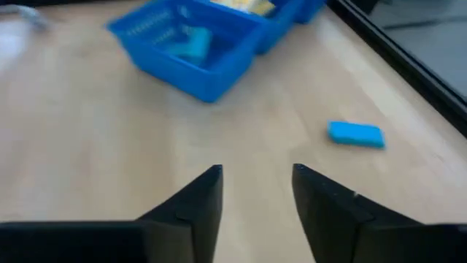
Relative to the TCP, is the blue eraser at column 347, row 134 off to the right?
yes
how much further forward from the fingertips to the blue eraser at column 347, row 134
0.122 m
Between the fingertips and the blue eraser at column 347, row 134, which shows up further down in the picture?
the fingertips
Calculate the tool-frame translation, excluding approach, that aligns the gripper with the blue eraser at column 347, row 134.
right 0.101 m, then down 0.028 m
